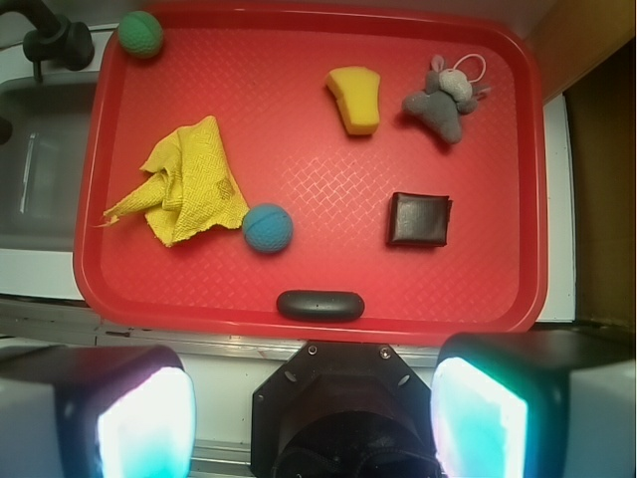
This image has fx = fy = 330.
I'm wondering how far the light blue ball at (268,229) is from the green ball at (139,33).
22.1 centimeters
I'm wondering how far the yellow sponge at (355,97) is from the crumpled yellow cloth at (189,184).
16.0 centimeters
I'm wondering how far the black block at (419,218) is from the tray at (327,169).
8.9 centimeters
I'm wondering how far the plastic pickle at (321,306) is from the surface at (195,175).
14.8 centimeters
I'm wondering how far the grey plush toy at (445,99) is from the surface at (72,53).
35.1 centimeters
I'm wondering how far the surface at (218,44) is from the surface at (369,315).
28.9 centimeters
